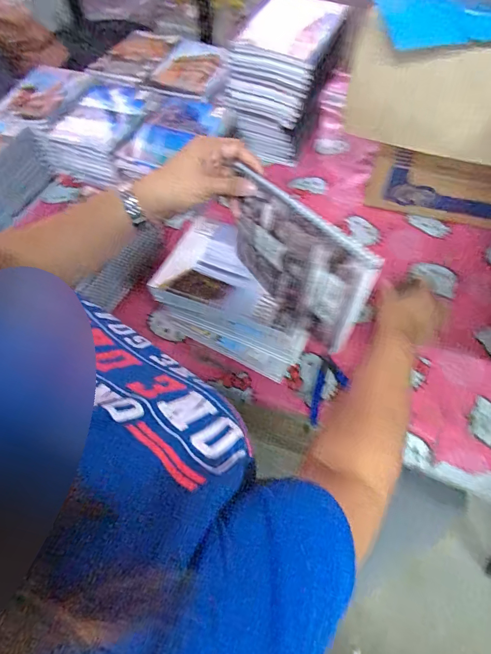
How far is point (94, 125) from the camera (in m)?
0.82
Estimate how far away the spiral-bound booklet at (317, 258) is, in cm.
46.2
